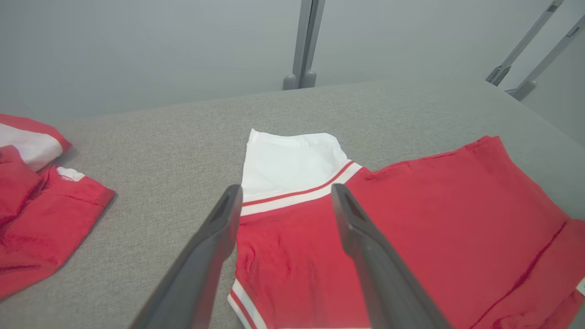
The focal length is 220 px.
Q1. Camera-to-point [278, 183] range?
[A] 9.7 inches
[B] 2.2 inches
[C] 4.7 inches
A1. A

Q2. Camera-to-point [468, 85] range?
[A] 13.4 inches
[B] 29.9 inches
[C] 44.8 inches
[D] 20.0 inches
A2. D

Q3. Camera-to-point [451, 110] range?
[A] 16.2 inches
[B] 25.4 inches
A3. A

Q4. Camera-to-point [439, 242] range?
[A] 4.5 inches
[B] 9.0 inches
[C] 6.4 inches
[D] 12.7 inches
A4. B

